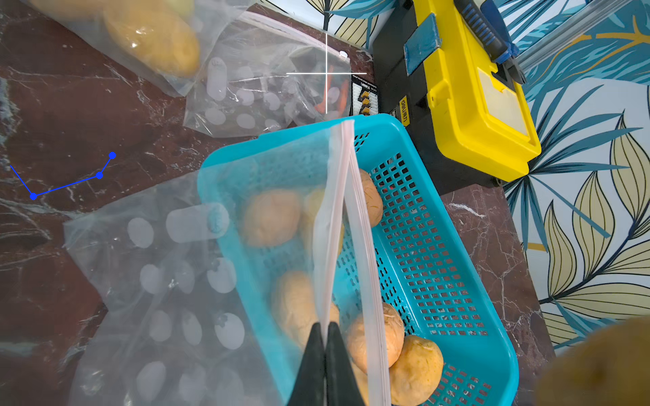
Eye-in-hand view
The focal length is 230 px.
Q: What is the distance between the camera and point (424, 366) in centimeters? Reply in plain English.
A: 26.2 cm, roughly.
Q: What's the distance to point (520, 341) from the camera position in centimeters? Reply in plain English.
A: 46.1 cm from the camera.
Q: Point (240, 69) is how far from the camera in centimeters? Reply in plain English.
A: Depth: 33.7 cm.
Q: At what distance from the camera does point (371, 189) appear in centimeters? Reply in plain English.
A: Depth: 31.6 cm.
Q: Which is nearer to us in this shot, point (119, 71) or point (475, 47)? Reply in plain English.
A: It's point (119, 71).
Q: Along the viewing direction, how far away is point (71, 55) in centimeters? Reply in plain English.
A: That's 25.0 cm.
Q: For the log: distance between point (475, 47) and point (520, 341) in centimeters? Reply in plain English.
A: Just about 52.4 cm.
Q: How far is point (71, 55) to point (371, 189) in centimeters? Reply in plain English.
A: It comes to 37.5 cm.
